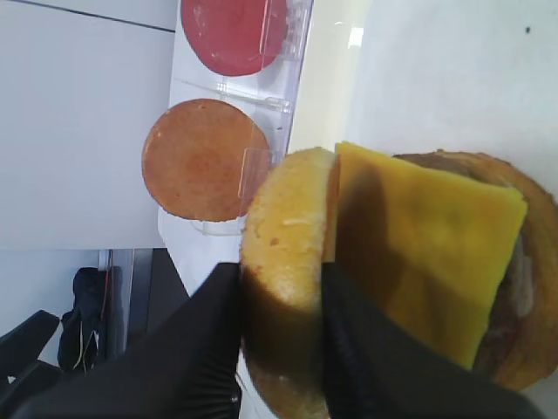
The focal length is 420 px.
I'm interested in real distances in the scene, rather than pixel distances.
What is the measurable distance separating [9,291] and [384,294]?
59.93 inches

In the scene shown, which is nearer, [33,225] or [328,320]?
[328,320]

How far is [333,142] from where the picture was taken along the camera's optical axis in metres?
0.263

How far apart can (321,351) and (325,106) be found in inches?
7.15

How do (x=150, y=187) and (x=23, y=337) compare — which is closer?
(x=150, y=187)

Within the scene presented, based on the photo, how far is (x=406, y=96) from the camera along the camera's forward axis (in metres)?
0.209

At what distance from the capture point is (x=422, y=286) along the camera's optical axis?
0.460ft

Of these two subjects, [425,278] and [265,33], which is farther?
[265,33]

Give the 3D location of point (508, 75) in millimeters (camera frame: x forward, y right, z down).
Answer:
(162, 86, -45)

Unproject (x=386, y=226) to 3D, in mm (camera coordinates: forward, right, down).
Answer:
(158, 39, 11)

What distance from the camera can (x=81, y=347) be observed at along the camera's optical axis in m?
1.410

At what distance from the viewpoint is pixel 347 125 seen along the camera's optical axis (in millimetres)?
251

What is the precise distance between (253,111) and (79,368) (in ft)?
4.480

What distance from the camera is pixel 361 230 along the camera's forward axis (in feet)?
0.565

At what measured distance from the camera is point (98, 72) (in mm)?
715

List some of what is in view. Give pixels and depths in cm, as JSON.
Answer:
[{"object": "cheese", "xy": [418, 253], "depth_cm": 14.2}]

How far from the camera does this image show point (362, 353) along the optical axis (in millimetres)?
72

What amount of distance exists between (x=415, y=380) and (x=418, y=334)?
85 millimetres
